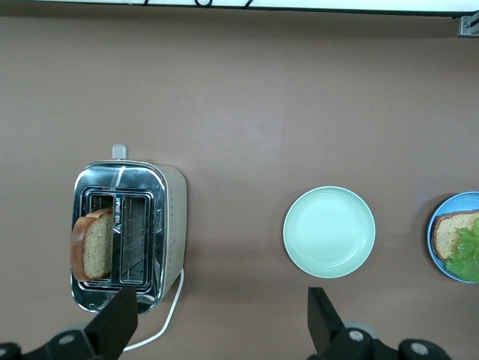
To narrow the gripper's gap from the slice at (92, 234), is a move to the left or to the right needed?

Left

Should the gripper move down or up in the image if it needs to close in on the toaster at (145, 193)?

Up

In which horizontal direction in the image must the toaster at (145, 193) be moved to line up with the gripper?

Right

